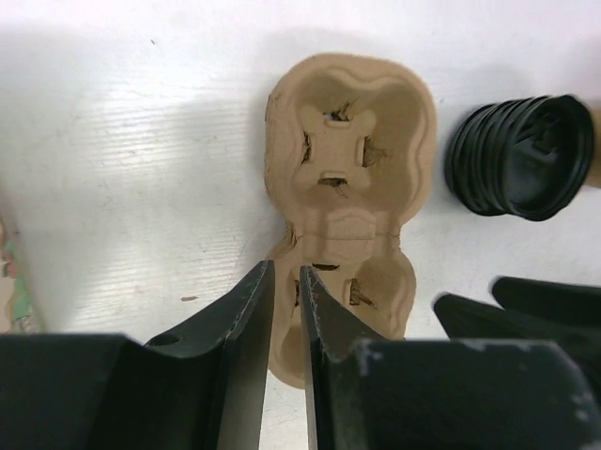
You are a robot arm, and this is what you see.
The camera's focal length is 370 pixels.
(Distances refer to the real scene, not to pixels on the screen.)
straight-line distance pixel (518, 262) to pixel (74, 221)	399 mm
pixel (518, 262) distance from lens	371 mm
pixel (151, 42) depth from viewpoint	242 mm
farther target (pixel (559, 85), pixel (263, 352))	pixel (559, 85)
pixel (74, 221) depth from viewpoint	254 mm
